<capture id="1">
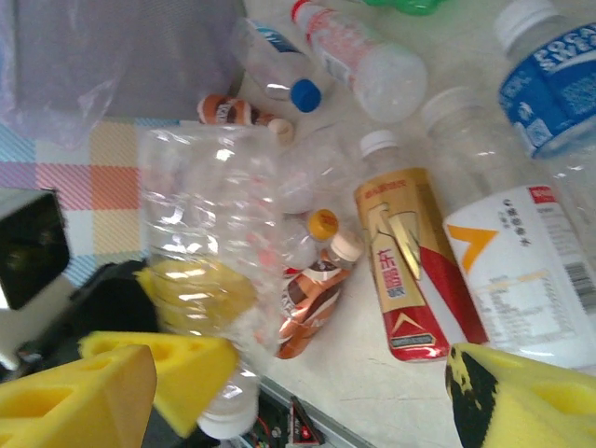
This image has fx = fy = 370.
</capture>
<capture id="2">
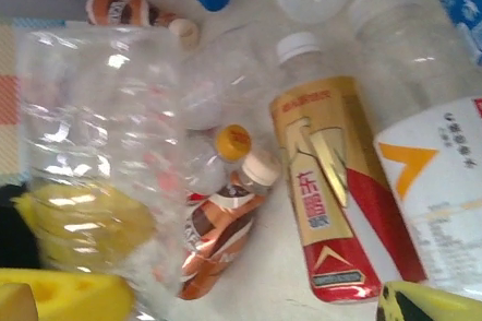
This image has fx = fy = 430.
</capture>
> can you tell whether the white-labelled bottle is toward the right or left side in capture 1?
right
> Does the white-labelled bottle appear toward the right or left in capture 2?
right
